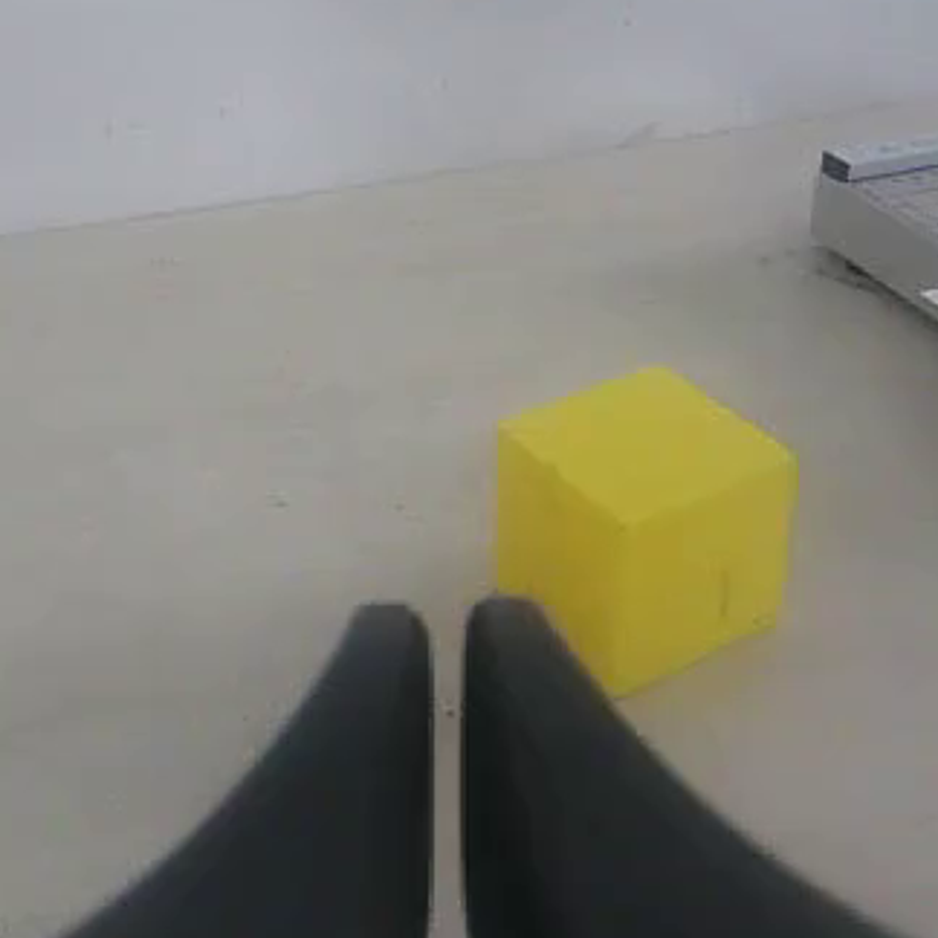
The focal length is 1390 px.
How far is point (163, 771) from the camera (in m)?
0.364
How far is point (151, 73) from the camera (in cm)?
64.4
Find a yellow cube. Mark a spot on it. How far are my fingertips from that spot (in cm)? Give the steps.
Where the fingertips would meet: at (428, 705), depth ≈ 12.1 cm
Yellow cube: at (641, 499), depth ≈ 36.8 cm
Ahead = object depth - fingertip depth = 36.8 - 12.1 = 24.7 cm
Right of the fingertips ≈ 5.6 cm
Down from the fingertips ≈ 0.3 cm
Distance = sqrt(ahead^2 + right^2 + down^2) = sqrt(24.7^2 + 5.6^2 + 0.3^2) = 25.3 cm
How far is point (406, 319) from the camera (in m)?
0.574
